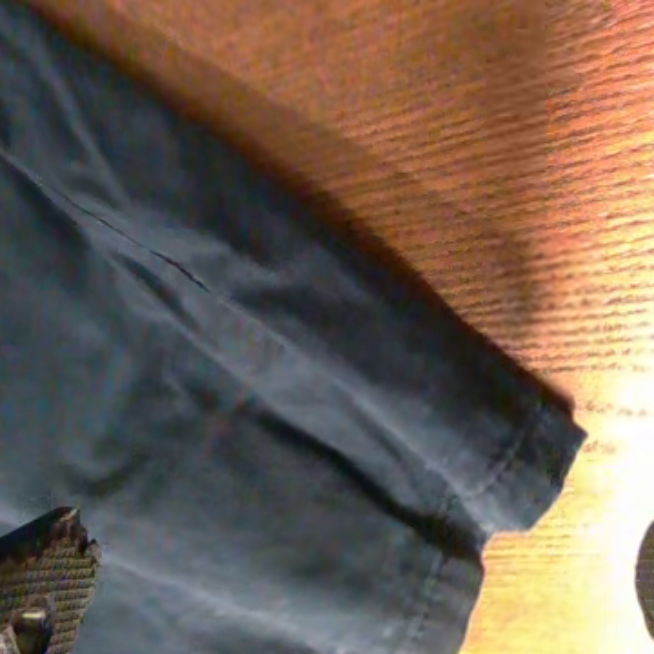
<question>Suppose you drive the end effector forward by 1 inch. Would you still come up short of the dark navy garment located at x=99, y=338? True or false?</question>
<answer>True.</answer>
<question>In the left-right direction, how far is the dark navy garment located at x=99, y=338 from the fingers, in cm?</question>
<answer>About 6.6 centimetres left, I think.</answer>
